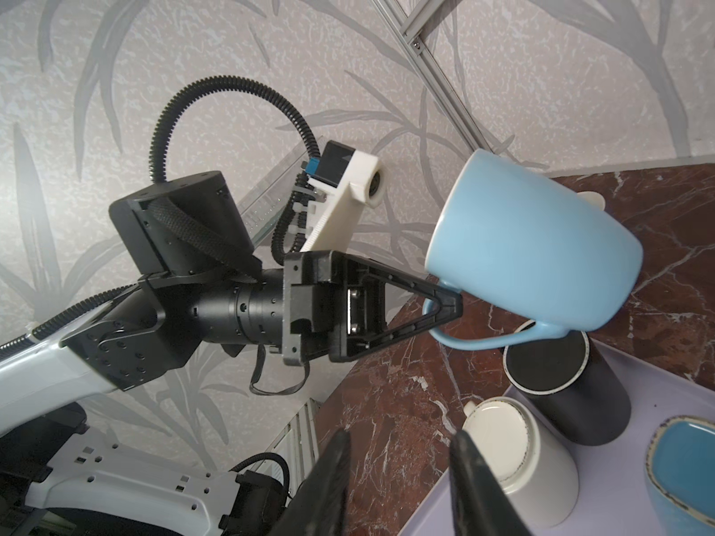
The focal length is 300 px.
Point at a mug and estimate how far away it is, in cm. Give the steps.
Position in the image: (534, 259)
Edges: (432, 235), (620, 308)
Span in pixels = sqrt((620 - 432)**2 + (308 - 235)**2) = 202 px
Actual span ~ 10.8 cm
Depth = focal length * actual span / span in pixels = 300 * 10.8 / 202 = 16.0 cm
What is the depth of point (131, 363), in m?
0.219
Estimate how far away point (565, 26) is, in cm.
44.7
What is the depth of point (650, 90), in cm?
42.9
